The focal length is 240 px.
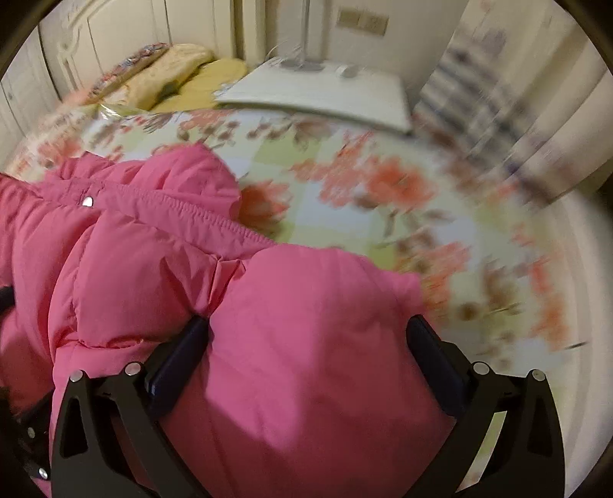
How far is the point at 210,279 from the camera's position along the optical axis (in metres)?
0.103

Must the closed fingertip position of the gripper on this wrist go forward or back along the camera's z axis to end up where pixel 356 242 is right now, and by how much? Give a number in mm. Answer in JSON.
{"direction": "forward", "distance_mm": 48}

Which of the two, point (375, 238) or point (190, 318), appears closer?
point (190, 318)

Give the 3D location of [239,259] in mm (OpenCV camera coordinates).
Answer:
(-33, 3, 111)

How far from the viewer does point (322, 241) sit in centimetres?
17.5

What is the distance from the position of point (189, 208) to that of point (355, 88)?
0.683 meters

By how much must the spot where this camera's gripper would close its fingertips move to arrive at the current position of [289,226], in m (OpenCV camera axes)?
(-0.015, -0.057, 0.049)

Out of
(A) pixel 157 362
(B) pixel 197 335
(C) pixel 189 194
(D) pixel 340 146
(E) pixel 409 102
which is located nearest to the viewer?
(A) pixel 157 362

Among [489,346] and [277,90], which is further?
[277,90]

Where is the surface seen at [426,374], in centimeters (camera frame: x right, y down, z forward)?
(4.9, 5.0, 7.9)

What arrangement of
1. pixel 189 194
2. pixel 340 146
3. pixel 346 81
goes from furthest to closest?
pixel 346 81 → pixel 340 146 → pixel 189 194

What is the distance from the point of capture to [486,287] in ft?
0.548

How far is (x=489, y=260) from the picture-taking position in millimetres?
180

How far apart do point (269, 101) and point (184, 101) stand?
0.294m

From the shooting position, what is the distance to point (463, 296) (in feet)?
0.532

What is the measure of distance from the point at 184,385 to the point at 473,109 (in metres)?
0.716

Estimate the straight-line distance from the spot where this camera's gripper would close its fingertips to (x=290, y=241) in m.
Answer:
0.064

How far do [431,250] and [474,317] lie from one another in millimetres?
70

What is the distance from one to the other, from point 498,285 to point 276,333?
0.687 feet

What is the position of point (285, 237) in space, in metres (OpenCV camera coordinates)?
(-0.017, -0.012, 0.174)

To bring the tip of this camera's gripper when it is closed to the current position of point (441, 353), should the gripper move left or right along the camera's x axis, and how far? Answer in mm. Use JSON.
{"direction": "right", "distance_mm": 49}

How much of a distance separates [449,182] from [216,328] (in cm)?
25.6

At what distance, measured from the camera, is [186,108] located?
1.737ft

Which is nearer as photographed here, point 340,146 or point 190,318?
point 190,318

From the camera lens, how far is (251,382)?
0.249 feet

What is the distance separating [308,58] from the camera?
0.659 m

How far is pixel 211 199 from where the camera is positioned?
0.125m
